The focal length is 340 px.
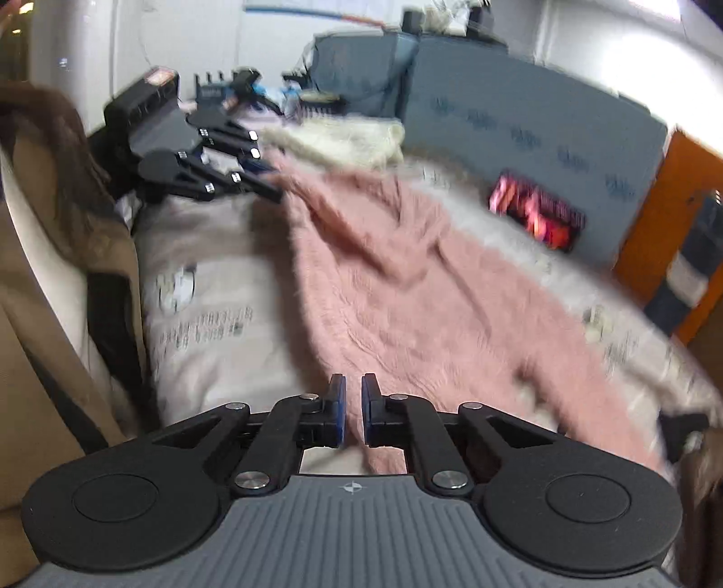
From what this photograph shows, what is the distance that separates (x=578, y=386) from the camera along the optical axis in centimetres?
21.8

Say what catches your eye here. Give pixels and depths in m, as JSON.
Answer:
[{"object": "sweater", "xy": [430, 293], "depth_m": 0.272}]

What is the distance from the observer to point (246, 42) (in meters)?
1.671

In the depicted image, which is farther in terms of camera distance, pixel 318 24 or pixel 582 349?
pixel 318 24

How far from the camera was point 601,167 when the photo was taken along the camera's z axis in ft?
1.179

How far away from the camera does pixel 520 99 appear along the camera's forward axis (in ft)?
1.347

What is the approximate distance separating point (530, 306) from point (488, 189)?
312 mm

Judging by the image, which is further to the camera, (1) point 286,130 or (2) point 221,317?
(1) point 286,130

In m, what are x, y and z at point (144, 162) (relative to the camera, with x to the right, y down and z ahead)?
(-0.196, -0.133, 0.254)

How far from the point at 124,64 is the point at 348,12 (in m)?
1.614

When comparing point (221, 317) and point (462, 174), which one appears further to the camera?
point (462, 174)

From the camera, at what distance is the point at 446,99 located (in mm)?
509

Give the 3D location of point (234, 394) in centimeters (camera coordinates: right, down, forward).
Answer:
(-6.4, 5.0, 17.1)

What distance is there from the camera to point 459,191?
488mm

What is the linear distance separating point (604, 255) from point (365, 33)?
685mm

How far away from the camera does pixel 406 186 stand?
15.04 inches

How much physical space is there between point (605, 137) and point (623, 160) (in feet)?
0.141

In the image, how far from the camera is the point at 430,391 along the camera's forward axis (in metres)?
0.197
